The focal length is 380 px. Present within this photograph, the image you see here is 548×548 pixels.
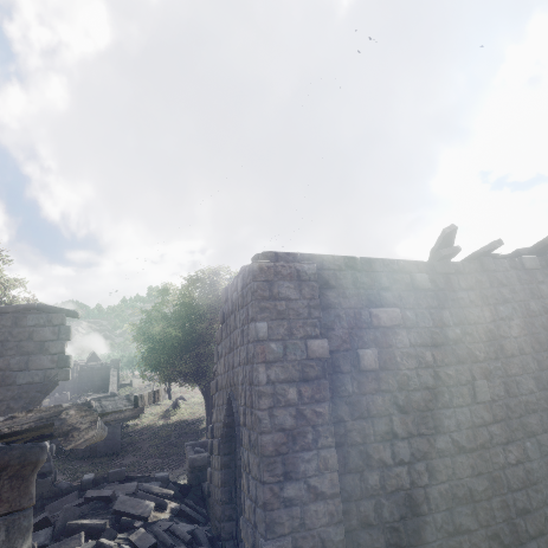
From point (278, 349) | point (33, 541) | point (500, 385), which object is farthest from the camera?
point (33, 541)

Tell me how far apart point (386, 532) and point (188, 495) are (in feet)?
31.6

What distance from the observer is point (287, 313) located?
6939 mm

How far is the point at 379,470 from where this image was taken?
698 centimetres

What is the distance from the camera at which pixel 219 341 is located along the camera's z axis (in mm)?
11091

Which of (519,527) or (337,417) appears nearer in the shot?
(337,417)

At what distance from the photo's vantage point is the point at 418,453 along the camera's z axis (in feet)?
24.0

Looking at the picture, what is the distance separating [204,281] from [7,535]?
66.2 ft

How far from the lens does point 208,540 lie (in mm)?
10404

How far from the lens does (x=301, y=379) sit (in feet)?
21.9

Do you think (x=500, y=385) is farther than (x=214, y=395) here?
No

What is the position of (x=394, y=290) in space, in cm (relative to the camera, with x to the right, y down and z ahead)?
(270, 37, 842)

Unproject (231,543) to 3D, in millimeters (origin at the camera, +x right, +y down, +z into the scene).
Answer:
(-1032, 6665, 9809)

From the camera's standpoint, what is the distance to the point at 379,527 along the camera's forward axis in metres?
6.71

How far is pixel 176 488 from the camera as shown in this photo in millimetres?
14127

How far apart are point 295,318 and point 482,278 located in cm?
549

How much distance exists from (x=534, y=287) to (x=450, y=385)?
13.6 feet

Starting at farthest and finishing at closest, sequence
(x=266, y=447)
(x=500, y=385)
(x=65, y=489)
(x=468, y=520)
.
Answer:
1. (x=65, y=489)
2. (x=500, y=385)
3. (x=468, y=520)
4. (x=266, y=447)

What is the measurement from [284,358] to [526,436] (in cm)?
585

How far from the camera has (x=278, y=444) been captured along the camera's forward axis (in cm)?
627

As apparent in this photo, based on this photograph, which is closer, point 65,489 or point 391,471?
point 391,471

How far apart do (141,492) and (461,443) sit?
32.4 ft

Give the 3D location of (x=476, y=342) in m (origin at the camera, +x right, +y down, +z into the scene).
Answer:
(4.65, 1.58, 8.70)
